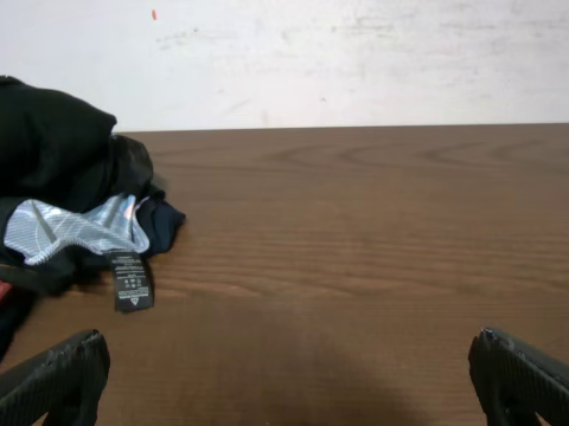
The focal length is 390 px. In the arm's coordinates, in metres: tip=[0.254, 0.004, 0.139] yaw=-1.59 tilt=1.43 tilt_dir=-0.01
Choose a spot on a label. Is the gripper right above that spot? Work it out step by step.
Label: pixel (130, 282)
Where the gripper would land: below the picture
Error right in the picture ≈ -0.127 m
Error up in the picture ≈ 0.159 m
Picture right, in the arm's axes = (cos(yaw), sin(yaw)) = (cos(-1.59), sin(-1.59)) = (-0.019, -1.000)
Picture up, in the arm's axes = (-sin(yaw), cos(yaw)) = (1.000, -0.019)
Move = error right × picture right + error up × picture up = -0.127 × (-0.019, -1.000) + 0.159 × (1.000, -0.019) = (0.161, 0.124) m
Target = tip + move = (0.254, 0.004) + (0.161, 0.124) = (0.415, 0.128) m
Distance to move = √(0.161² + 0.124²) = 0.203 m
Lined up (within 0.02 m)? 0.203 ≥ 0.02, so no
